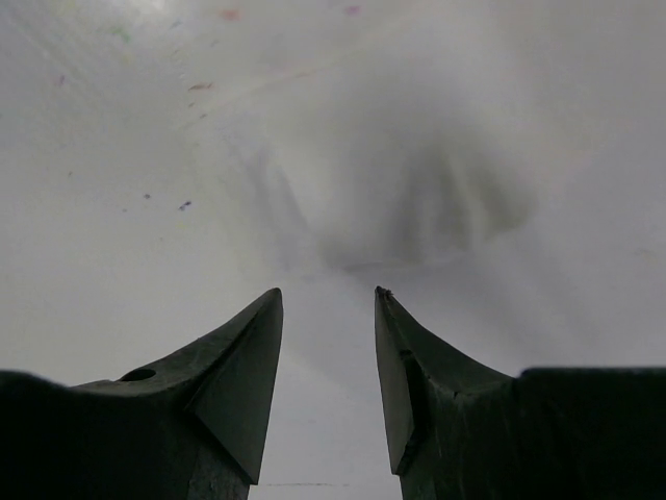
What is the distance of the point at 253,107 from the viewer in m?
0.157

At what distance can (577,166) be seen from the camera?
176 millimetres

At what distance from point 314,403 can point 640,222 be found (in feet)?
0.683

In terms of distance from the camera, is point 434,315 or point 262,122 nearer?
point 262,122

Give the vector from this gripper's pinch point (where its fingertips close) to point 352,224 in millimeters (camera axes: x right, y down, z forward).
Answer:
(10, -29, 39)

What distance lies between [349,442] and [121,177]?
229 mm

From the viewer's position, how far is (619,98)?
0.524ft

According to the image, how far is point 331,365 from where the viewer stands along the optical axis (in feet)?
0.796

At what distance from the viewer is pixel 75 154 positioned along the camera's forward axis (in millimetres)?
165

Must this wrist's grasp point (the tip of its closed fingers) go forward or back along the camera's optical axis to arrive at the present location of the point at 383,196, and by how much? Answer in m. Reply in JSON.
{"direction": "forward", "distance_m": 0.032}

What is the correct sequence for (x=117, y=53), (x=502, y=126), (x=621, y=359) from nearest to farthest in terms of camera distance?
(x=117, y=53)
(x=502, y=126)
(x=621, y=359)

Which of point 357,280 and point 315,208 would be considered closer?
point 315,208

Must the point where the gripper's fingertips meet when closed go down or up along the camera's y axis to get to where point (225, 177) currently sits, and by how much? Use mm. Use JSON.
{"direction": "up", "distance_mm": 48}

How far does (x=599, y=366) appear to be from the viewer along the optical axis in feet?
0.805

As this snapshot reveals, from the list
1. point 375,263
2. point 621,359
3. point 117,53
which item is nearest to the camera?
point 117,53

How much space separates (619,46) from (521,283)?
0.113m

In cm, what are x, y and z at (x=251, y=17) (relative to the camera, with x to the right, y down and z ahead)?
(-3.1, -8.0, 14.0)

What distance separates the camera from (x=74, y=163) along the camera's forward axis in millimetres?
167

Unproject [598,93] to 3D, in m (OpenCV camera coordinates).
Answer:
(0.101, -0.061, 0.159)

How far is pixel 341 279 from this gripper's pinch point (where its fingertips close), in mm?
58

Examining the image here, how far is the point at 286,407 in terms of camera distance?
0.870ft

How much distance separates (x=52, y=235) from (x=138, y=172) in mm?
57

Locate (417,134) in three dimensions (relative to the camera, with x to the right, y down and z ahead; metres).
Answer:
(0.031, -0.046, 0.166)

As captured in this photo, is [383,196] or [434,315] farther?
[434,315]

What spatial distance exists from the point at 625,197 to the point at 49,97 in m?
0.244

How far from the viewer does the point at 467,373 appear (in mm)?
74

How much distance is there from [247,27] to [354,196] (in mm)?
77
